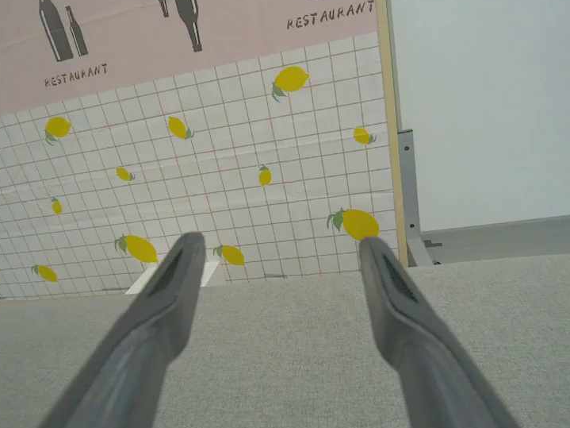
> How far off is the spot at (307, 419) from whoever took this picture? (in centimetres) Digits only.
26.9
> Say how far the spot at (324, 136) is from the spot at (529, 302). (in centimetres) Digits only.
59.4
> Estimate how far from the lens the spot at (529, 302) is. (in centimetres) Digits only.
34.6
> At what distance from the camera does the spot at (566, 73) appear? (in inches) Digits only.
36.3
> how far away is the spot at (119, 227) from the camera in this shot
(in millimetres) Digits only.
1042
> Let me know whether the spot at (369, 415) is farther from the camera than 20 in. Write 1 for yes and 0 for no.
0
